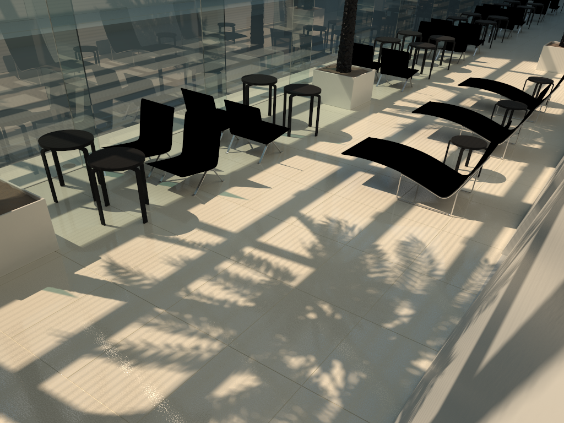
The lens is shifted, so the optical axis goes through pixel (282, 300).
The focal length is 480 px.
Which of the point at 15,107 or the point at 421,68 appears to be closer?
the point at 15,107

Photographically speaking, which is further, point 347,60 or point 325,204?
point 347,60

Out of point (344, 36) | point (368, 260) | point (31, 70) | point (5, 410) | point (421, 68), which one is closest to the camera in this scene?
point (5, 410)

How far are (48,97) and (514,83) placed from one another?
38.0ft

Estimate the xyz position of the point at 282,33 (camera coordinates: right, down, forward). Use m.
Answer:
(0.01, -5.64, 10.14)

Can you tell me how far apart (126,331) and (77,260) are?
1.44 m

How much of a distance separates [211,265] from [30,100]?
138 inches

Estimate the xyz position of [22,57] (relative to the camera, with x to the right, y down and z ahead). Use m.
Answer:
(-3.29, -3.09, 6.09)

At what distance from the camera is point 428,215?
6.68 m

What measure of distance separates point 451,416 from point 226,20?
9339 millimetres

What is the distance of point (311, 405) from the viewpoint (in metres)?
3.95

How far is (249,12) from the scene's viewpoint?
909 centimetres

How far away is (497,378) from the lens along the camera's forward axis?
3.12 feet

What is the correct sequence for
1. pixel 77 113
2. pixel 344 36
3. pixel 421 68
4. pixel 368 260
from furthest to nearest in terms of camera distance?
pixel 421 68 → pixel 344 36 → pixel 77 113 → pixel 368 260

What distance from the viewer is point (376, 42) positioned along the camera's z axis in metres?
13.8

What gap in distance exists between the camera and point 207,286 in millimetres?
5166

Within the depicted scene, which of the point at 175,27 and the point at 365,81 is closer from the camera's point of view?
the point at 175,27

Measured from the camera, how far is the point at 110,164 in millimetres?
5689

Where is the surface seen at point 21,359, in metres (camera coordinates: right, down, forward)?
(-2.29, 0.51, 4.22)

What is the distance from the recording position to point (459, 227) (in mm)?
6431

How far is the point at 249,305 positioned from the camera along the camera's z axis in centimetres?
494

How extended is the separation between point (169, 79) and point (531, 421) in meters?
8.80

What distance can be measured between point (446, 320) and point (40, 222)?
4.48 meters
